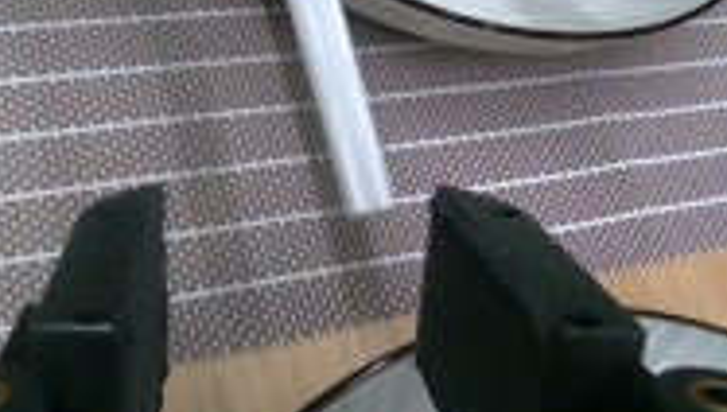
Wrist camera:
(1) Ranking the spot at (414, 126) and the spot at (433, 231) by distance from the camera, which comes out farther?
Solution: the spot at (414, 126)
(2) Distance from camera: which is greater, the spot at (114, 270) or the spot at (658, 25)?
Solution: the spot at (658, 25)
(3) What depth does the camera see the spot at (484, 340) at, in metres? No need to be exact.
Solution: 0.09 m
